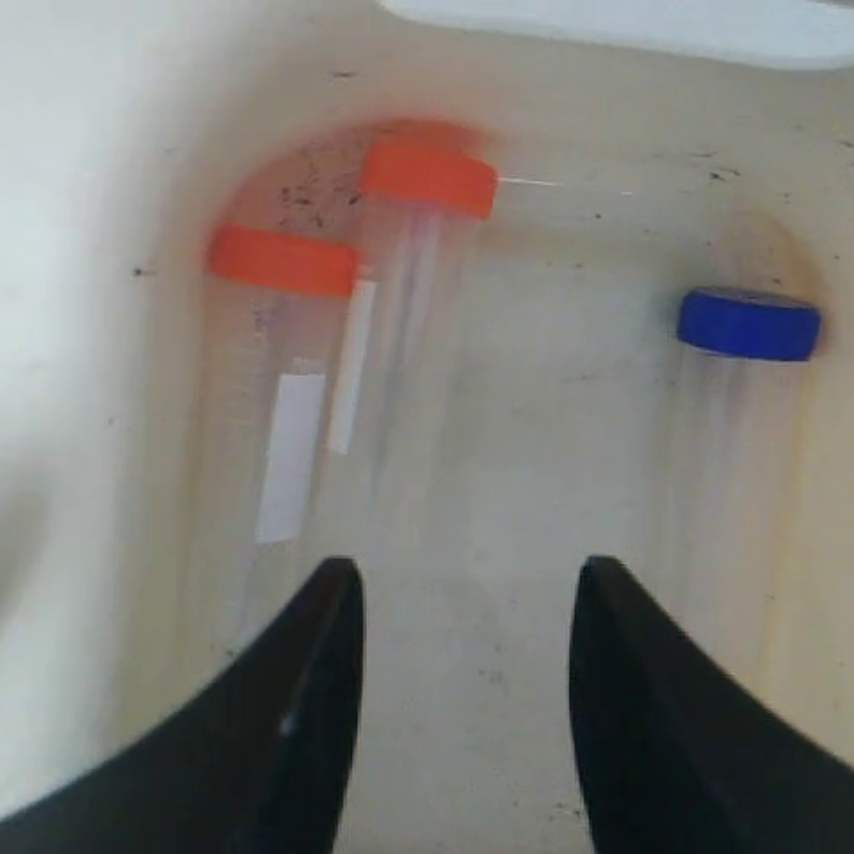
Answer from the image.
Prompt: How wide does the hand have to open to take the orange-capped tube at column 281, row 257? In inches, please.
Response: 1.2 inches

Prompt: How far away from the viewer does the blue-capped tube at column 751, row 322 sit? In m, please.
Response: 0.217 metres

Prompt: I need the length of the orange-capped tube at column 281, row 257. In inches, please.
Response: 4.8 inches

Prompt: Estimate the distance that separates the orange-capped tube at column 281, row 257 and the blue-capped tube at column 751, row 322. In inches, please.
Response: 4.6 inches

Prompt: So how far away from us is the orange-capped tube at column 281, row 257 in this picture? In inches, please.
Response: 8.4 inches

